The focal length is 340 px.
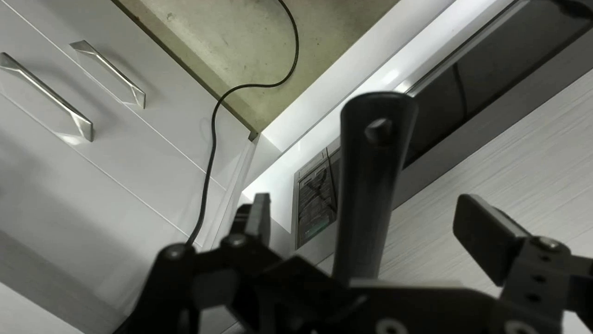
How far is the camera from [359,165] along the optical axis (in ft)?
0.460

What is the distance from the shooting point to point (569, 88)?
0.211m

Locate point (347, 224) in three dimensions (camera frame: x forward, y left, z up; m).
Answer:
(0.159, -0.024, -0.027)

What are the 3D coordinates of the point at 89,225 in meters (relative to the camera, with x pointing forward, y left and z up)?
(0.444, 0.270, -0.076)

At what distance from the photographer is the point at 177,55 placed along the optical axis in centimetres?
110.8

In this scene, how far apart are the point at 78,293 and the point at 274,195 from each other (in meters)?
0.441

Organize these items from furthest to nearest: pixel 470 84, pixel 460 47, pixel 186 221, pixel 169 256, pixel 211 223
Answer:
1. pixel 211 223
2. pixel 186 221
3. pixel 460 47
4. pixel 470 84
5. pixel 169 256

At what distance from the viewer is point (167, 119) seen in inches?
30.40

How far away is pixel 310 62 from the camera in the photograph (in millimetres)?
1097

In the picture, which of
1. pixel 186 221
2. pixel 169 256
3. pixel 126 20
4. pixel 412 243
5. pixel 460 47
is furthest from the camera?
pixel 126 20

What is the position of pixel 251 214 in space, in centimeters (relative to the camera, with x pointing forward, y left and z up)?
(13.5, 1.8, -1.9)

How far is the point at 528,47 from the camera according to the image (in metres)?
0.379

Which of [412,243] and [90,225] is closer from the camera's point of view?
[412,243]

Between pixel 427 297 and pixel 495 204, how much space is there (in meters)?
0.190

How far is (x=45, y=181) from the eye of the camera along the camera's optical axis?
43.8 centimetres

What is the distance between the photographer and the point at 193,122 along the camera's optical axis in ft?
2.850

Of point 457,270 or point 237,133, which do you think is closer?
point 457,270

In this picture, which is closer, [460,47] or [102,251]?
[102,251]

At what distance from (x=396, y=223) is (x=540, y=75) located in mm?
141

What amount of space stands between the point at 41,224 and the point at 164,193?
0.213m

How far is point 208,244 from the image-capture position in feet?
1.962

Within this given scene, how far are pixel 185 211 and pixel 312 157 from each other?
0.880 ft

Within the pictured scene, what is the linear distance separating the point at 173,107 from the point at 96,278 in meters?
0.514
